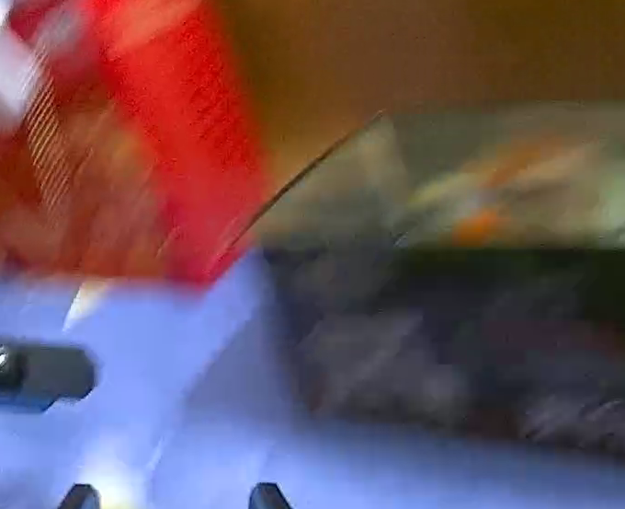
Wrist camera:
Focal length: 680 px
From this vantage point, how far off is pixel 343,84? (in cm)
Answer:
43.9 cm
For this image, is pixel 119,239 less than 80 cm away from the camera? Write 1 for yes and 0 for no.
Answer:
1
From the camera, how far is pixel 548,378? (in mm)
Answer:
216 mm
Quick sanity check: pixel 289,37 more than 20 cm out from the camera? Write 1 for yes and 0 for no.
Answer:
1
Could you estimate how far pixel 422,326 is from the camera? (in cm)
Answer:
23.3 cm
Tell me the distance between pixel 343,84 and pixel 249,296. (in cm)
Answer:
16.2 cm
